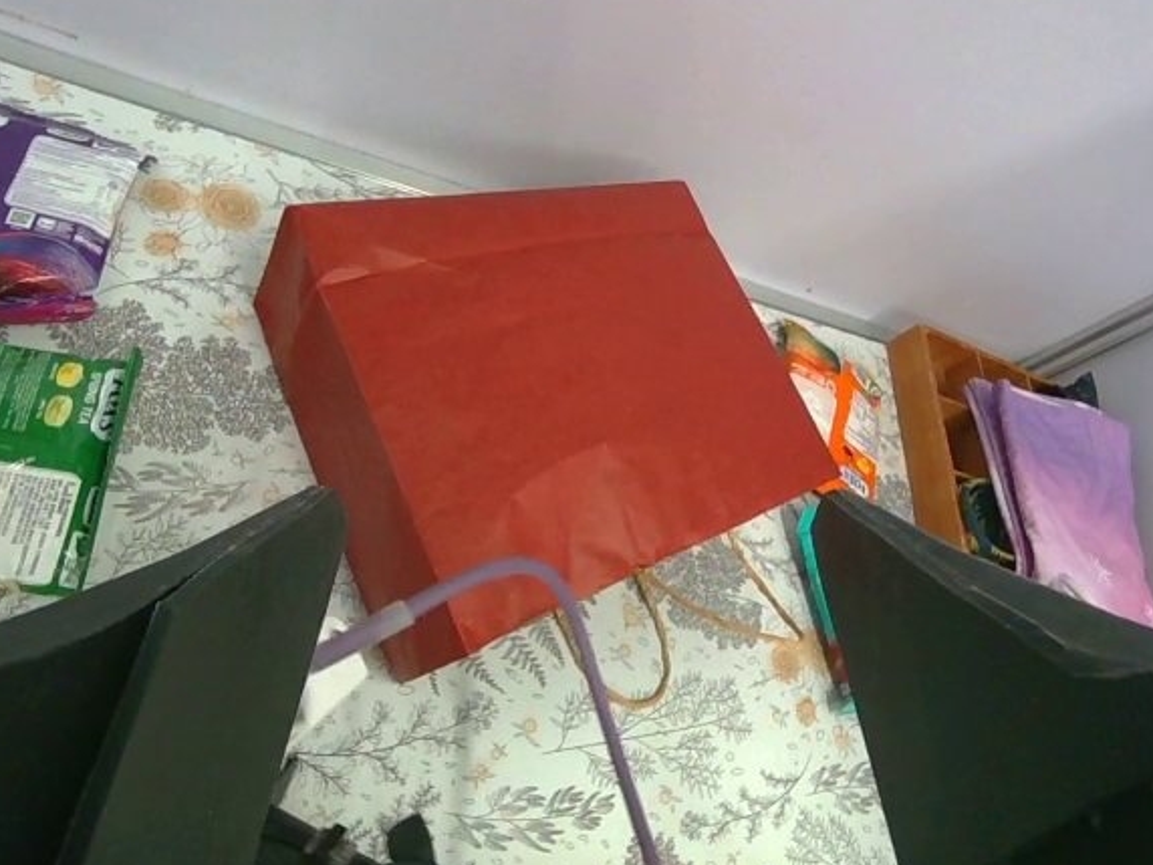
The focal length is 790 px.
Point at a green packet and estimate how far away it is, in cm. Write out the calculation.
Position in the image: (33, 416)
Endpoints: (24, 588), (43, 350)
Size in pixels = √((43 - 24)² + (588 - 350)²) = 239 px
Physical size ≈ 12.9 cm
Depth = focal length · physical size / size in pixels = 790 · 12.9 / 239 = 42.6 cm
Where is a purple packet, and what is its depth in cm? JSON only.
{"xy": [37, 188], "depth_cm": 45.9}
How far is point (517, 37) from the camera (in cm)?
54.5
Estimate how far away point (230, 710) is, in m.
0.103
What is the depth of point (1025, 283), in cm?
84.2
